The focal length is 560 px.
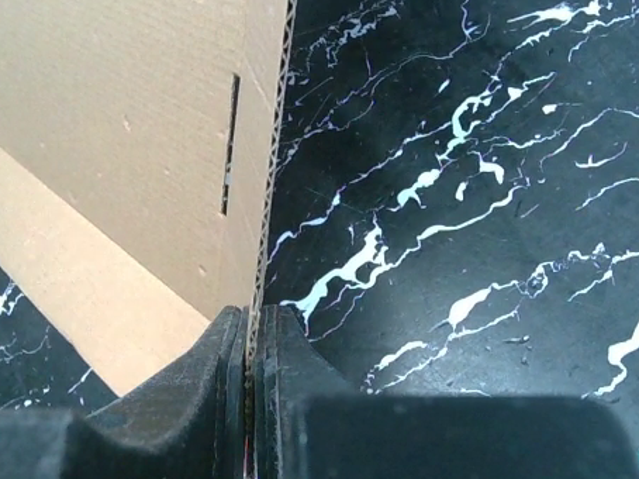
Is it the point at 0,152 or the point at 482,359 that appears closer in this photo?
the point at 482,359

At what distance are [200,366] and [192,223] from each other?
0.15 m

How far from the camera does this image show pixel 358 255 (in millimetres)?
304

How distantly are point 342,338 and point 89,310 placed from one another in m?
0.14

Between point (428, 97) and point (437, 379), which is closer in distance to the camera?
point (437, 379)

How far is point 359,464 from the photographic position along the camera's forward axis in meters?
0.04

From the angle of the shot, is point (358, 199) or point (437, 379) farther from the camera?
point (358, 199)

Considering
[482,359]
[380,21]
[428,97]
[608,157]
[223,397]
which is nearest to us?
[223,397]

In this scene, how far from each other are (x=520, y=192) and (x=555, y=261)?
0.04 meters

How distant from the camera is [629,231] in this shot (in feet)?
0.92

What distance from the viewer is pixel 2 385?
1.043 feet

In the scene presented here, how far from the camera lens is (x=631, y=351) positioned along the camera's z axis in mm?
262

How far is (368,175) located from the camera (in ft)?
1.05

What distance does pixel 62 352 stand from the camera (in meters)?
0.32

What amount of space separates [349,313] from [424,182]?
0.08 meters

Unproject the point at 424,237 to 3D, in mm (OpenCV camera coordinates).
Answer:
(56, -1, 301)

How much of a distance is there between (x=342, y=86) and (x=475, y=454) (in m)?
0.33

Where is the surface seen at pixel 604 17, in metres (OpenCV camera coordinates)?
(0.163, -0.127, 0.328)

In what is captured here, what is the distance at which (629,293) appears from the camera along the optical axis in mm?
271

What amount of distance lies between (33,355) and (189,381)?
0.28m

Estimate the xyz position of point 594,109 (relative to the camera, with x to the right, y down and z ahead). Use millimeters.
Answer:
(148, -70, 309)

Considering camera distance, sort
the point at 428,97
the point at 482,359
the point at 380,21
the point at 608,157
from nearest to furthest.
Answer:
the point at 482,359 → the point at 608,157 → the point at 428,97 → the point at 380,21

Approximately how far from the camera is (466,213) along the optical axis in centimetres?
30.1
